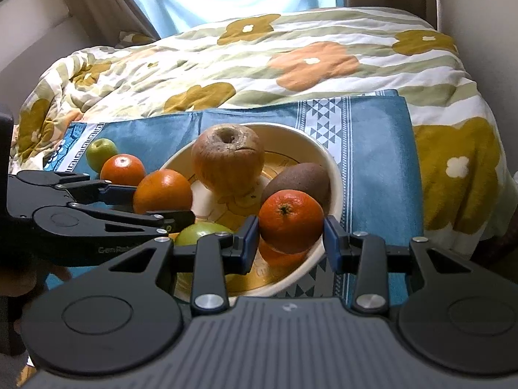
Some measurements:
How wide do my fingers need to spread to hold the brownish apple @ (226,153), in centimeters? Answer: Something like 6.7 cm.
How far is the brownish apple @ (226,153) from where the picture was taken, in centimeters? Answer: I'd say 23.4 cm.
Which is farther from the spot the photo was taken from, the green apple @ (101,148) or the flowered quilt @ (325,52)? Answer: The flowered quilt lies farther out.
